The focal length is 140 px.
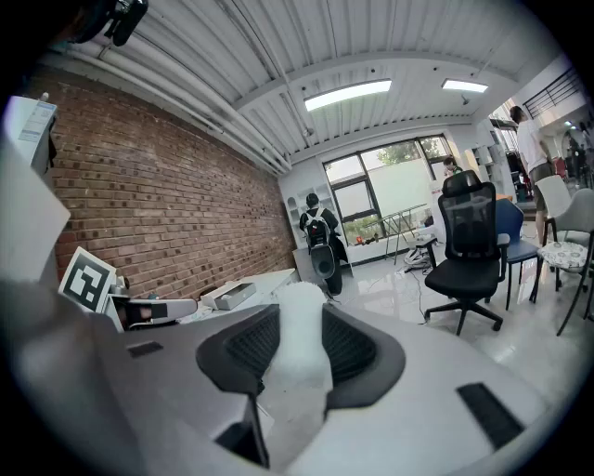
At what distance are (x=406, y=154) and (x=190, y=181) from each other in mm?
4164

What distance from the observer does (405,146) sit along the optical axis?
2608 millimetres

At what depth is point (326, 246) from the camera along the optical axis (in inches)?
75.71

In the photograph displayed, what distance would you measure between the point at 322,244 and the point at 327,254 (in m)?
0.147

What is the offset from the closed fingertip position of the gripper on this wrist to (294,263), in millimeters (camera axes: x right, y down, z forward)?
(-105, 514, 2809)

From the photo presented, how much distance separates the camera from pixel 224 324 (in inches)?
2.62

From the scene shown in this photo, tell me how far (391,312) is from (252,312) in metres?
1.637

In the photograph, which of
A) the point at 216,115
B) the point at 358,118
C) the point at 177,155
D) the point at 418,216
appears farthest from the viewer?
the point at 418,216

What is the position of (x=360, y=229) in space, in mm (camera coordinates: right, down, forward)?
(1421, -173, 3156)

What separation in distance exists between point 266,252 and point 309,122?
93.66 inches

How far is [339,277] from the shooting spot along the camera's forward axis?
2095mm

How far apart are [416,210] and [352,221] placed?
59.67 inches

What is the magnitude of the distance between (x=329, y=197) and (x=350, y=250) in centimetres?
125.1

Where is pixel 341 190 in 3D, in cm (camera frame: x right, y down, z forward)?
(97.8, -110.5, 319.7)

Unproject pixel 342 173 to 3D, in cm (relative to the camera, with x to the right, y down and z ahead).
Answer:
(102.1, -150.3, 311.7)

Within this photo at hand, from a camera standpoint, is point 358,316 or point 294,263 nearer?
point 358,316

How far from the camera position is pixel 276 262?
221.8 cm

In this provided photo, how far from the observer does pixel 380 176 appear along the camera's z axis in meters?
2.879

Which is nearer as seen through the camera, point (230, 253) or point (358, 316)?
point (358, 316)

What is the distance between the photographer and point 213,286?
3.489 feet

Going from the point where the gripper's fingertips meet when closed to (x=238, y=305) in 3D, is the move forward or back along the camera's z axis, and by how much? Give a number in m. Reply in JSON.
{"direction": "forward", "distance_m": 0.562}

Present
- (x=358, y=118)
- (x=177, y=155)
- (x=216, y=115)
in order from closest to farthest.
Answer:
(x=177, y=155) < (x=216, y=115) < (x=358, y=118)

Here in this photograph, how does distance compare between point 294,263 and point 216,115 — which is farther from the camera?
point 294,263

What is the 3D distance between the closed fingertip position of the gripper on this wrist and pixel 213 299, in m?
0.759

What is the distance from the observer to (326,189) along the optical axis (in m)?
2.774

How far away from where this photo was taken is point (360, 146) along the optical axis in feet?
9.060

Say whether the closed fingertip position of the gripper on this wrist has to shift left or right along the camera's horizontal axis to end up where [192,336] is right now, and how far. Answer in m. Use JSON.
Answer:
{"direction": "left", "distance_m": 0.044}
